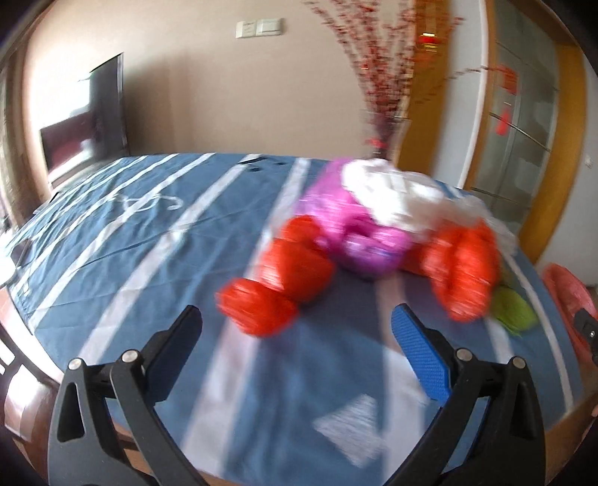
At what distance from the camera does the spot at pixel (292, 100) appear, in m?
I'd estimate 0.787 m.
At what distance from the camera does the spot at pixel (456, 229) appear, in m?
I'd estimate 0.200 m.
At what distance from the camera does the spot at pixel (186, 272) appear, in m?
I'd estimate 0.221 m.
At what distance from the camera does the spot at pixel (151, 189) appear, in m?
I'd estimate 0.387 m.
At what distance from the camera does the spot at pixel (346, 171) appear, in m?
I'd estimate 0.244 m.
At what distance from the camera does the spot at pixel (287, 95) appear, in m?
I'd estimate 0.776 m.
